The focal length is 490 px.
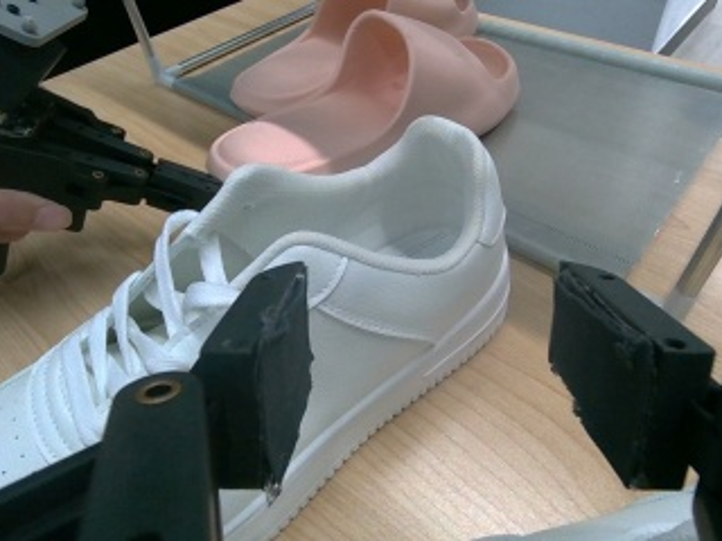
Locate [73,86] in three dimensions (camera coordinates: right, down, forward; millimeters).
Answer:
(-284, -183, 501)

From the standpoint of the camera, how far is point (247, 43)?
525 mm

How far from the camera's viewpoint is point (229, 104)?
430 mm

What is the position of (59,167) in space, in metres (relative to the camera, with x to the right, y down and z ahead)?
(-0.143, -0.049, 0.240)

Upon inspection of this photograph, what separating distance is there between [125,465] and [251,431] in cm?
2.0

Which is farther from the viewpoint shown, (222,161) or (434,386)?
(222,161)

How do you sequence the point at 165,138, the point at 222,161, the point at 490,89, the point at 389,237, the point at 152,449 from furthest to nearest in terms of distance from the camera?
the point at 165,138 → the point at 490,89 → the point at 222,161 → the point at 389,237 → the point at 152,449

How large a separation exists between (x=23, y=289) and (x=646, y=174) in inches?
15.95

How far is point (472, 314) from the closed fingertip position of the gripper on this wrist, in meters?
0.110

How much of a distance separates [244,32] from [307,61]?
0.175m

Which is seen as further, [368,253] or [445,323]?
[445,323]

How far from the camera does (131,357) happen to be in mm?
170

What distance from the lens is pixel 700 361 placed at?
0.065 meters

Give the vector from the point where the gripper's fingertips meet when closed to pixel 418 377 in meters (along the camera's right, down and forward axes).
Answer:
(0.010, 0.040, 0.100)

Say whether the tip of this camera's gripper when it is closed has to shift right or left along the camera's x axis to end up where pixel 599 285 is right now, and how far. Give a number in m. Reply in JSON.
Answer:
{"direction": "right", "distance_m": 0.028}

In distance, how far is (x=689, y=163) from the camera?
318 mm

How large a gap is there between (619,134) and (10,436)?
1.271ft

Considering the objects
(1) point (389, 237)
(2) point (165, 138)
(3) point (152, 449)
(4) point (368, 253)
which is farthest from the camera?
(2) point (165, 138)

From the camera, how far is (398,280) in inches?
6.94

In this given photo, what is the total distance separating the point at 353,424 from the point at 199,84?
1.280 feet

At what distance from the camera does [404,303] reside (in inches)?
7.08

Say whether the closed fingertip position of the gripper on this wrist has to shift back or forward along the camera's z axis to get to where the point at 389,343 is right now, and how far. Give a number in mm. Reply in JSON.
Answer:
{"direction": "forward", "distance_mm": 73}

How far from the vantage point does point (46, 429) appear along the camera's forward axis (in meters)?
0.169

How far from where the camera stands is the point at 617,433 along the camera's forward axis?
7.6 centimetres

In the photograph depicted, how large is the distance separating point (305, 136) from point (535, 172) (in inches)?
6.23

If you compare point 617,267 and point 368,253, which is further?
point 617,267

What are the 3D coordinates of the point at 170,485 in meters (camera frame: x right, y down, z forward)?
(-0.020, 0.022, 0.052)
